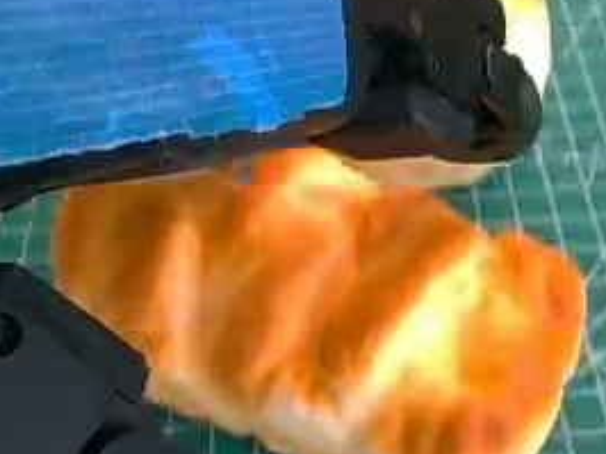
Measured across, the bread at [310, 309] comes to 5.6 cm.
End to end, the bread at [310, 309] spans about 10.3 cm.
